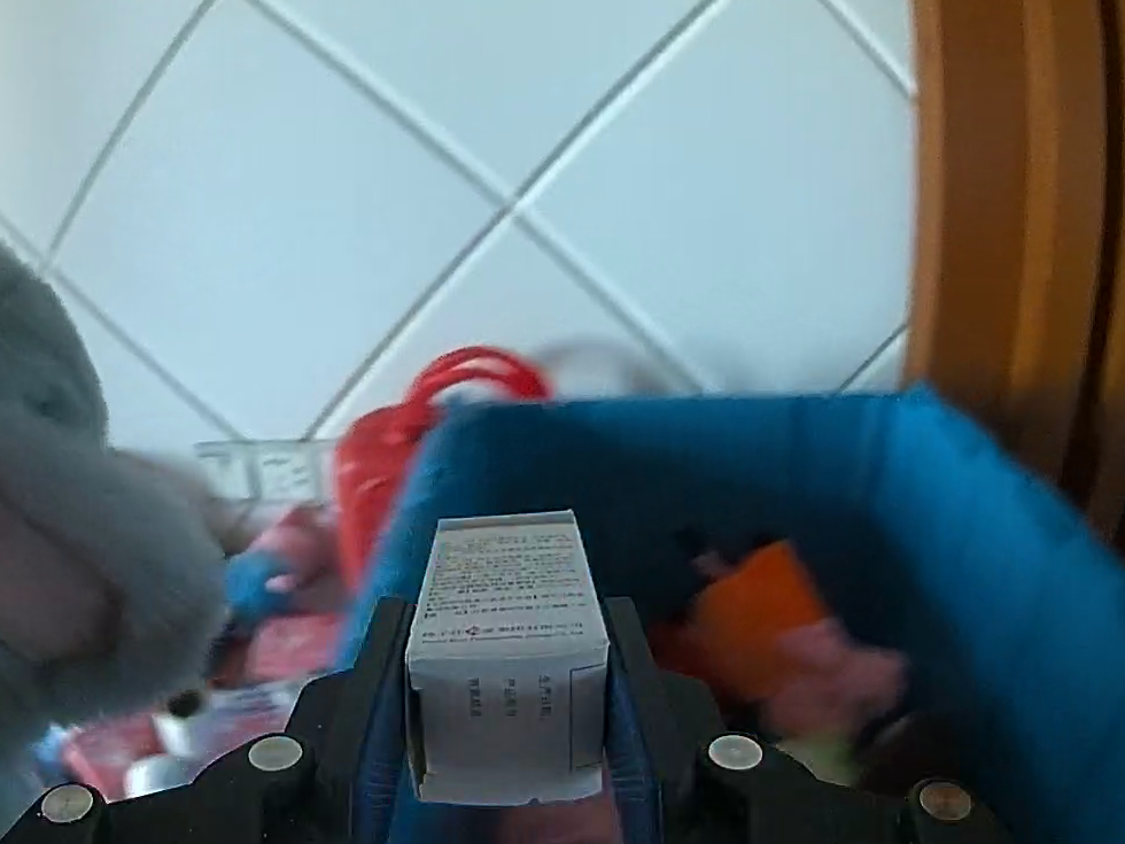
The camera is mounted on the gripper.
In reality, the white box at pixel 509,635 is 29 millimetres wide.
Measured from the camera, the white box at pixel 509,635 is 104 millimetres away.
